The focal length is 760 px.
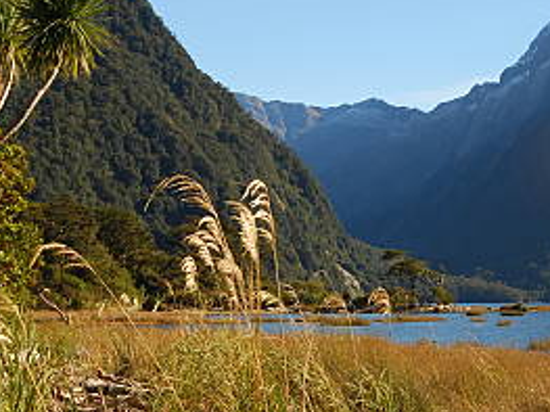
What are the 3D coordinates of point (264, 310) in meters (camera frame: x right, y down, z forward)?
(-0.07, 0.87, 6.30)

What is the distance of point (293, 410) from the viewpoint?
6.34 meters

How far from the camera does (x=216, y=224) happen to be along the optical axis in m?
5.52

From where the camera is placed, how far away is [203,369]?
22.7 feet

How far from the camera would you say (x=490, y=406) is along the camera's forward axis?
25.3 feet

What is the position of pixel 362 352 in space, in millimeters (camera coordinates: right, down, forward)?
(1356, 2250, 11416)

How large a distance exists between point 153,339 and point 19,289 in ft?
11.9

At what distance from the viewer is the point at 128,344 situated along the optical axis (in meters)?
11.3

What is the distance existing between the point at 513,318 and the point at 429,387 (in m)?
67.0

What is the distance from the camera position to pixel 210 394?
6.58 m

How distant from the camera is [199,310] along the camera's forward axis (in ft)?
25.0

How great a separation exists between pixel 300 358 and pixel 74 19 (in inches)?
540

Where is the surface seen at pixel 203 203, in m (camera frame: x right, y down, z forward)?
(-0.49, -0.01, 5.57)

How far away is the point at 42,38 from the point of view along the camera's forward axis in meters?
18.9

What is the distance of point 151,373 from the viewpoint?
825 cm
